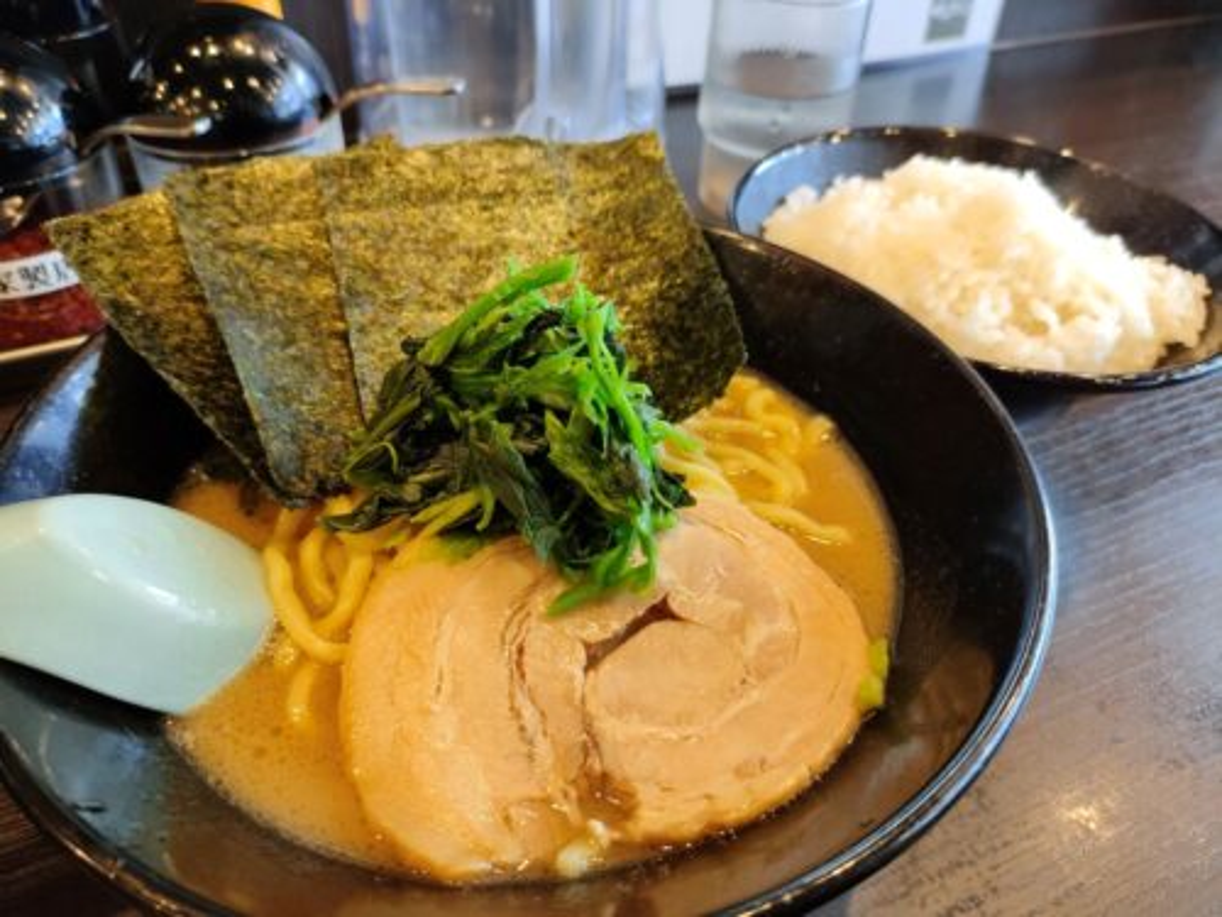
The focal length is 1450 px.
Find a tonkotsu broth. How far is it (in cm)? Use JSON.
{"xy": [316, 749], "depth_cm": 29.9}
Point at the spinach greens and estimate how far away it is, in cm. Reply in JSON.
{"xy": [526, 434], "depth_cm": 31.3}
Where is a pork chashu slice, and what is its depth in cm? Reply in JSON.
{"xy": [597, 698], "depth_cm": 29.5}
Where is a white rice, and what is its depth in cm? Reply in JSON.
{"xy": [995, 265], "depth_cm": 41.8}
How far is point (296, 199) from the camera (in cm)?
34.5
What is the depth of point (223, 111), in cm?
38.8
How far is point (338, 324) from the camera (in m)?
0.343
